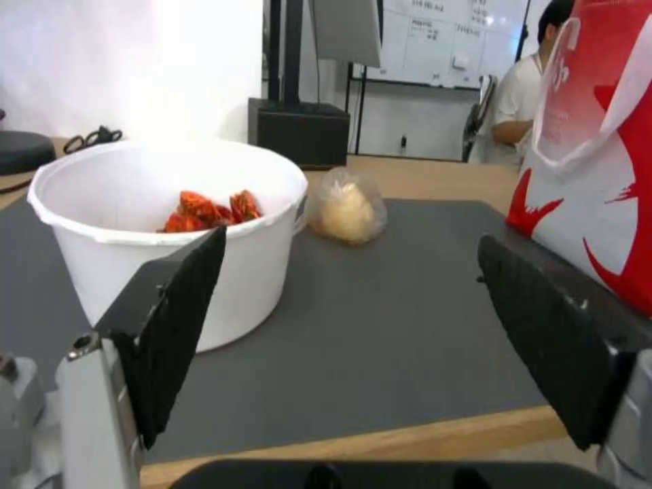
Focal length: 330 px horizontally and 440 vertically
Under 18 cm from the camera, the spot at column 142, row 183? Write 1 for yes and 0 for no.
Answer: 0
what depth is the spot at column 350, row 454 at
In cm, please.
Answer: 22.4 cm
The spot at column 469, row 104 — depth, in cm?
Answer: 337.2 cm
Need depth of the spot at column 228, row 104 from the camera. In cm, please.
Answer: 77.1 cm
